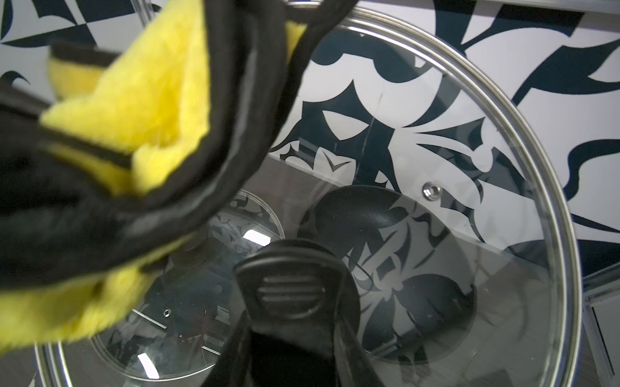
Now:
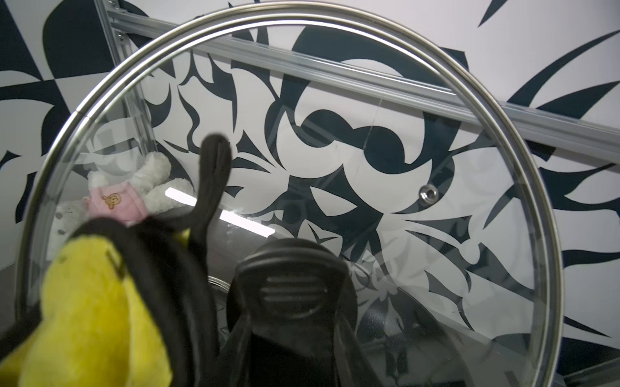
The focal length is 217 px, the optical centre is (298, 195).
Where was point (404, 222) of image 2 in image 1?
[416, 135]
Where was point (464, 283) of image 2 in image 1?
[476, 195]
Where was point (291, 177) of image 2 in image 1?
[304, 103]
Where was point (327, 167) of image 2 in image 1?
[339, 87]
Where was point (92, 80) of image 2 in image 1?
[117, 23]
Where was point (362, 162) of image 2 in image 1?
[372, 75]
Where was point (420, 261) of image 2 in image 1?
[432, 176]
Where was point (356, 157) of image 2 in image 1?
[367, 69]
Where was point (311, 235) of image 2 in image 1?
[325, 164]
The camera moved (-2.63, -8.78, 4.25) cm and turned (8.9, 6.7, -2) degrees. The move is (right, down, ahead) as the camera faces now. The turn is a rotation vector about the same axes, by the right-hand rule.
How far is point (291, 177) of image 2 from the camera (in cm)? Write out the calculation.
In image 1: (304, 103)
Lens distortion: small, but non-square pixels can throw off triangulation
Depth by eye: about 52.8 cm
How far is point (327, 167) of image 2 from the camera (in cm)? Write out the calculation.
In image 1: (339, 87)
Lens distortion: small, but non-square pixels can throw off triangulation
Depth by eye: about 47.1 cm
